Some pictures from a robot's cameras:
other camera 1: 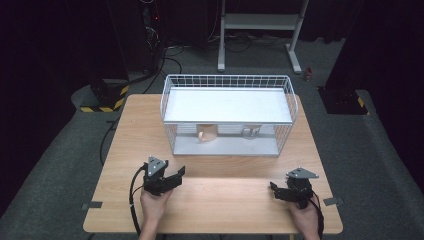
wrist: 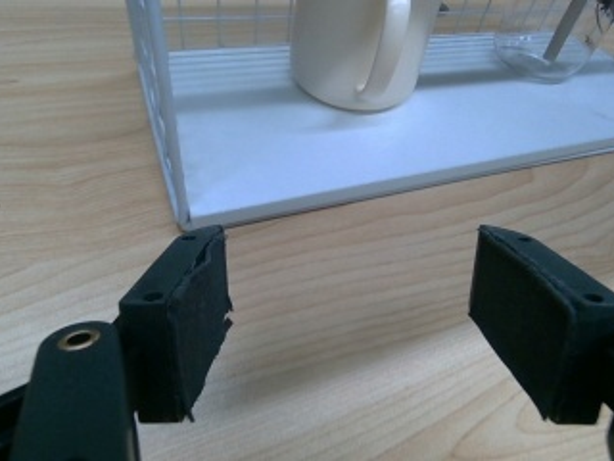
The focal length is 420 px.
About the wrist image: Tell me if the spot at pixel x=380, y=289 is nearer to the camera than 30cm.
yes
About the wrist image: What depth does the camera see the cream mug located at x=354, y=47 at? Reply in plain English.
The cream mug located at x=354, y=47 sits about 22.3cm away.
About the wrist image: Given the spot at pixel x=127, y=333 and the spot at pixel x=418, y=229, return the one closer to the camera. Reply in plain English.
The closer one is the spot at pixel x=127, y=333.
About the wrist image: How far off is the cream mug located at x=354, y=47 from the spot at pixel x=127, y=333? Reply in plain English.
roughly 20.0cm
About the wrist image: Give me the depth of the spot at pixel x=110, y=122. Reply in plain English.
Close to 24.7cm.
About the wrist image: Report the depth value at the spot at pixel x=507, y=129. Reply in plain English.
Roughly 26.7cm from the viewpoint.
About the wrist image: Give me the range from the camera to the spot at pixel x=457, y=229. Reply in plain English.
Close to 22.8cm.
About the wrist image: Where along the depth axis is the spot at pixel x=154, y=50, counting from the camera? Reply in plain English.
Estimated at 13.9cm.
